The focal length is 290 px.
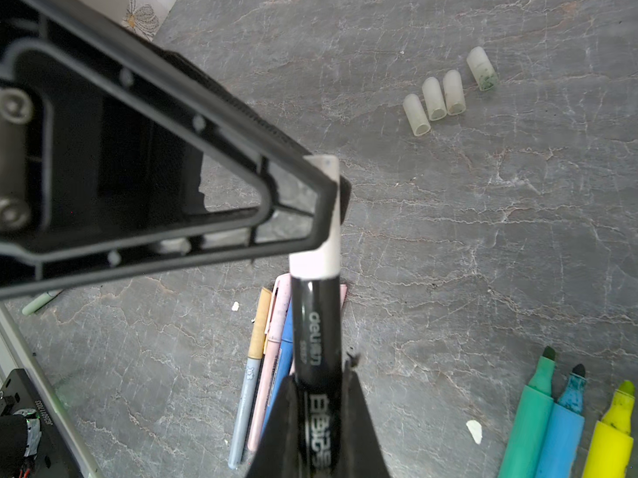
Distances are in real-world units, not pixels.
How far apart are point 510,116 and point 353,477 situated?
280 mm

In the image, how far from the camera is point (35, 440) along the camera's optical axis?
1.114ft

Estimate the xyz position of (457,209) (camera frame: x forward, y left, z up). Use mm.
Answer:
(242, -113, 23)

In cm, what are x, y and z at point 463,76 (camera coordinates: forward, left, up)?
(27.3, -13.6, 14.3)

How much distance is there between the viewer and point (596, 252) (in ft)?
0.652

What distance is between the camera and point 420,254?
244 millimetres

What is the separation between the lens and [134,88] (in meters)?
0.059

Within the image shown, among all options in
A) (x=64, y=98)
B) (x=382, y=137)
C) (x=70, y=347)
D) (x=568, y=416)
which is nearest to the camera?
(x=64, y=98)

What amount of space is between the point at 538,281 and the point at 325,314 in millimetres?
194

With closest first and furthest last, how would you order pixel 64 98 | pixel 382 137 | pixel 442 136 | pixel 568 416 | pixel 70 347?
1. pixel 64 98
2. pixel 568 416
3. pixel 442 136
4. pixel 382 137
5. pixel 70 347

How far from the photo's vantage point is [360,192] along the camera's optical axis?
28.2 centimetres

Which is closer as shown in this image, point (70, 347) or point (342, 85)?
point (342, 85)

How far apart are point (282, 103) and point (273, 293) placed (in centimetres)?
22.1

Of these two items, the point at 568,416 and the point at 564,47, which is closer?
the point at 568,416

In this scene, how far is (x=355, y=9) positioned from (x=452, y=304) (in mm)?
344

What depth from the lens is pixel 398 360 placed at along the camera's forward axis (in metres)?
0.229

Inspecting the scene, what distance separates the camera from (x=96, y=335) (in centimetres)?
37.6

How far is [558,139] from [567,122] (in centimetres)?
1.5

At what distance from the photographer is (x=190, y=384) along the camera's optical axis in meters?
0.299

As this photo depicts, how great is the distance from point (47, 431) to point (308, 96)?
18.44 inches

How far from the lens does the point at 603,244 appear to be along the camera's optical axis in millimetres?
198

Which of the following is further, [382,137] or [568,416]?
[382,137]

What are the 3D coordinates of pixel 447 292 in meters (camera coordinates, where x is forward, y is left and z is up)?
(0.228, -0.098, -0.038)
